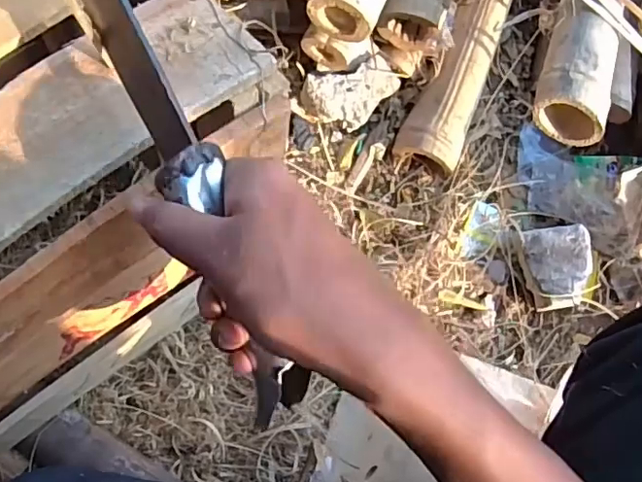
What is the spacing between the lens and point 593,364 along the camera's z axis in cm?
37.9

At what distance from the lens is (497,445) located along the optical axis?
0.705ft

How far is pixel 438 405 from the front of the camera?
21.2 cm

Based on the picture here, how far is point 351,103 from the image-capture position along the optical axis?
0.729 m

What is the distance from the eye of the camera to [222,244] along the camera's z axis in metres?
0.232

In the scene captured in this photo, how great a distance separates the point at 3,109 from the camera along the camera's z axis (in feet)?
0.973

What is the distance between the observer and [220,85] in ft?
1.043

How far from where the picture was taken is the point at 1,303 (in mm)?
291

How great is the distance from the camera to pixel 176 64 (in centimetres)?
31.9

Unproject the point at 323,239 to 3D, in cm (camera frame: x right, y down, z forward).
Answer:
(0.1, -0.1, 23.5)
